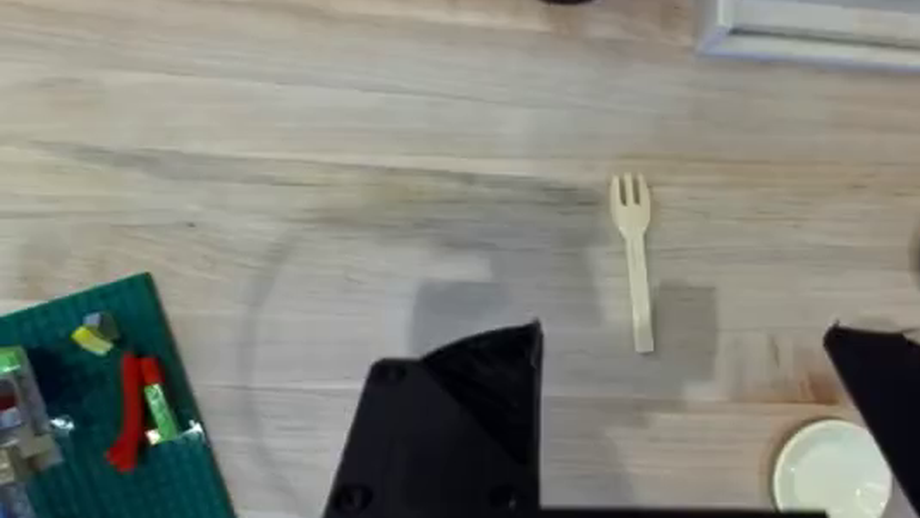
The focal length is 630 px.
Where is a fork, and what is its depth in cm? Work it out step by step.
Pixel: (635, 253)
Opposite edges: (629, 172), (633, 341)
Apparent size = sqrt((633 - 629)^2 + (341 - 172)^2) = 169 px
Real size ≈ 10.7 cm
Distance = focal length * real size / apparent size = 630 * 10.7 / 169 = 39.9 cm
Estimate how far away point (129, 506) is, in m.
0.362
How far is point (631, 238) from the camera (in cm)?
39.5
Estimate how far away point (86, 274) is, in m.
0.363
